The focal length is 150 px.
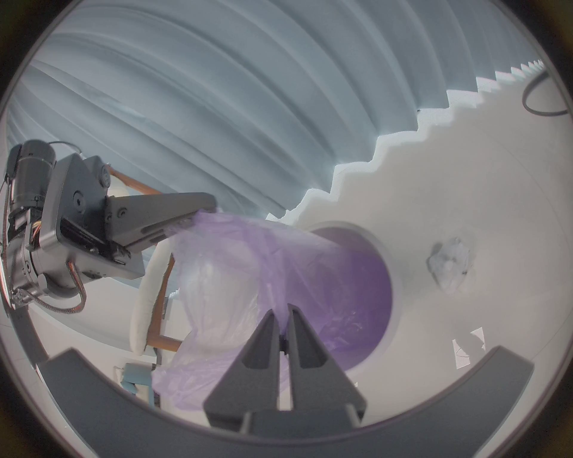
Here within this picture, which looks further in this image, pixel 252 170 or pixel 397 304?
pixel 252 170

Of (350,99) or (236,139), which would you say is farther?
(236,139)

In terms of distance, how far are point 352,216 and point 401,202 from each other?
16.1 cm

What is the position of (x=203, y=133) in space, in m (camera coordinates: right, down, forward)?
(-0.266, -0.308, 0.410)

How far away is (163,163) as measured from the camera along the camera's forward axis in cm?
47.7

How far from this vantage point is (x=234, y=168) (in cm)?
51.9

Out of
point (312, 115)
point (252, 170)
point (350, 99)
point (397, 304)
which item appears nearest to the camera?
point (397, 304)

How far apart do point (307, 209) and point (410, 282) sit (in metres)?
0.467

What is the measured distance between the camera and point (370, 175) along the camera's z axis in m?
0.479

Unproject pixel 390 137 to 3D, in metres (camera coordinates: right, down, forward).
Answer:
(0.395, -0.347, 0.458)

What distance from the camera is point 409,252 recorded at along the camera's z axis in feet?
1.027

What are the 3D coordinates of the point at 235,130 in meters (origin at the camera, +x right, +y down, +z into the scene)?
(-0.166, -0.322, 0.439)

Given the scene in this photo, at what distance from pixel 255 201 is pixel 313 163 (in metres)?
0.279

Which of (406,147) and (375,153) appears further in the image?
(375,153)

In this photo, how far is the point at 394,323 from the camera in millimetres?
122

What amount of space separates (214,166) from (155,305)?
461 millimetres

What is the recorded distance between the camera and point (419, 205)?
0.327 m

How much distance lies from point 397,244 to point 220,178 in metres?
0.607

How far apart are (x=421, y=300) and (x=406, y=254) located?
0.377ft

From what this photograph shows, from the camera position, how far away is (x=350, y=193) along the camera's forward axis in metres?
0.518

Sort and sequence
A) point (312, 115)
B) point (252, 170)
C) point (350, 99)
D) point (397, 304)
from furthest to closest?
point (252, 170) → point (312, 115) → point (350, 99) → point (397, 304)

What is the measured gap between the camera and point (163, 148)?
1.463 ft

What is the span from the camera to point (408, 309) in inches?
10.39
